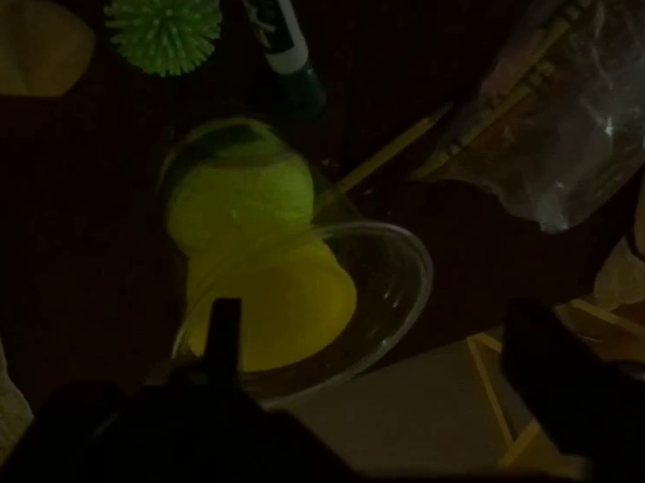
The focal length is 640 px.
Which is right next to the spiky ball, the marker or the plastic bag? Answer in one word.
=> Marker
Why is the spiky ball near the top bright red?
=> It's green, not red.
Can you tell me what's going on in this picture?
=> In a dimly lit scene, a clear cup with yellow-green contents lies on a dark surface near a spiky ball, a marker, thin sticks and a clear plastic bag, with dark gripper fingers in the foreground.
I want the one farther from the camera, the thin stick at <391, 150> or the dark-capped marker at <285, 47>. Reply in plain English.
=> The thin stick is the farther one.
